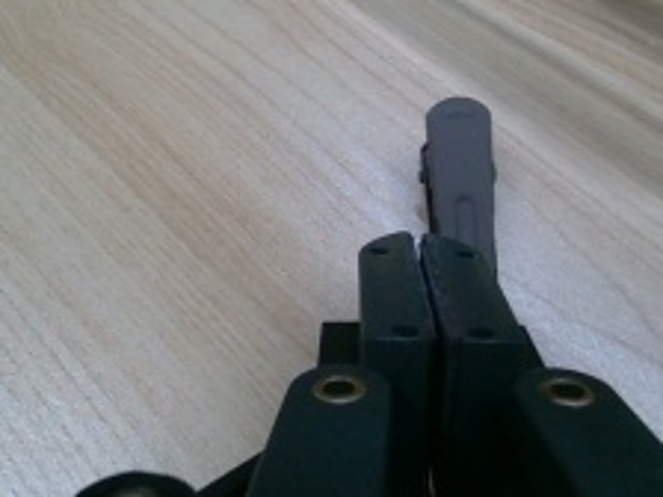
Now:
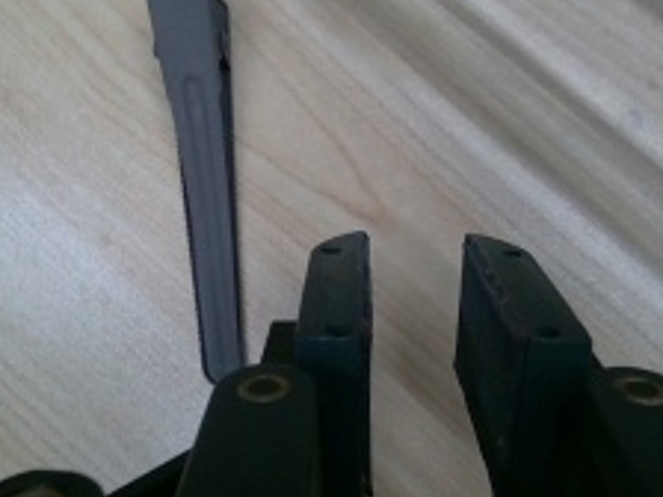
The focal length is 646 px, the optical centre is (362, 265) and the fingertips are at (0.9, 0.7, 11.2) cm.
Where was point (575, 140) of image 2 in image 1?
out of view
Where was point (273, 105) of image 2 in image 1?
[540, 240]
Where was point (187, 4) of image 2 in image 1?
[470, 127]
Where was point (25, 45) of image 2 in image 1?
[269, 173]
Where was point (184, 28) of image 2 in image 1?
[463, 150]
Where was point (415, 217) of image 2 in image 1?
out of view
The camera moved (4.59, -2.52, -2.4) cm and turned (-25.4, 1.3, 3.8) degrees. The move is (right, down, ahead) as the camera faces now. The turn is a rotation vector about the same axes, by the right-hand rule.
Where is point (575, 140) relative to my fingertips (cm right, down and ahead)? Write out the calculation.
Match in image 1: out of view, so can't triangulate
Depth ≈ 12.8 cm
Right of the camera = (x - centre x) × depth / focal length = (575 - 362) × 12.8 / 646 = 4.2 cm
Down from the camera = (y - centre y) × depth / focal length = (140 - 265) × 12.8 / 646 = -2.5 cm
Offset = (right, down, depth) - fingertips = (4.2, -2.5, 12.8) - (0.9, 0.7, 11.2) = (3.3, -3.2, 1.6) cm
Would the fingertips close on that exact spot? no
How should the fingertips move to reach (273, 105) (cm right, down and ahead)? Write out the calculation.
Match in image 1: (540, 240)
Lens distortion: small
Corrected for the turn = (540, 240) rotated by (25.4, -1.3, -3.8) degrees = (534, -85)
Parallax in x = 534 - 273 = 261 px
Pixels from centre = 534 - 362 = 172 px
Depth = (focal length × move right - pixels from centre × move ahead) / parallax = (646 × 4.59 - 172 × (-2.4)) / 261 = (2965.14 - (-412.8)) / 261 = 3377.94 / 261 = 12.9 cm
Right of the camera = (x - centre x) × depth / focal length = (273 - 362) × 12.9 / 646 = -1.8 cm
Down from the camera = (y - centre y) × depth / focal length = (105 - 265) × 12.9 / 646 = -3.2 cm
Offset = (right, down, depth) - fingertips = (-1.8, -3.2, 12.9) - (0.9, 0.7, 11.2) = (-2.7, -3.9, 1.7) cm
Would the fingertips close on that exact spot? no
